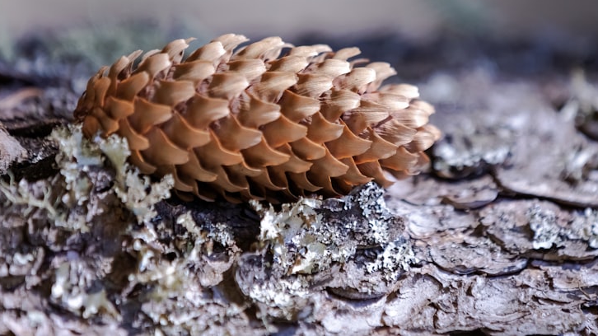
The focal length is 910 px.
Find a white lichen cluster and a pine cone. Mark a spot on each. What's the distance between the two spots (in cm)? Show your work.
White lichen cluster: at (321, 250), depth ≈ 19.7 cm
Pine cone: at (260, 119), depth ≈ 19.3 cm
Gap across the image ≈ 3.1 cm
Depth gap = 19.7 − 19.3 = 0.4 cm
Total distance = √(gap across the image² + depth gap²) = √(3.1² + 0.4²) = 3.1 cm
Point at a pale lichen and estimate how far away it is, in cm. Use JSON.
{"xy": [573, 229], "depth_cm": 21.9}
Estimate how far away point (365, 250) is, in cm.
20.3
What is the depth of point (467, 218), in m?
0.220
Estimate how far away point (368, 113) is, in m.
0.203
